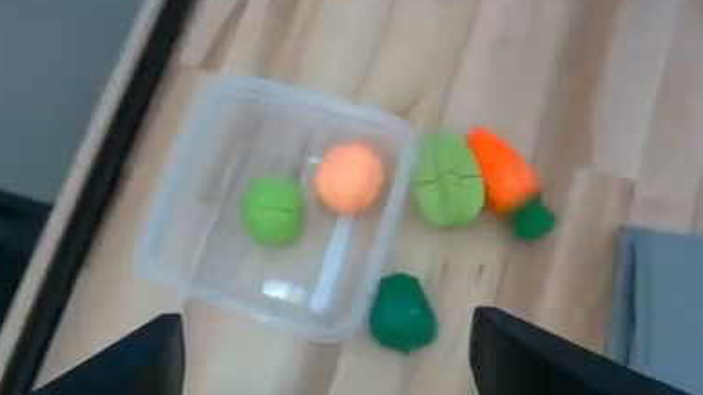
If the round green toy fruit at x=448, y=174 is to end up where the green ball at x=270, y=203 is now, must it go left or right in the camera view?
left

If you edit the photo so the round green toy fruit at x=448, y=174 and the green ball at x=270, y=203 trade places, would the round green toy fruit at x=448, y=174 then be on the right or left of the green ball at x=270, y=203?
left

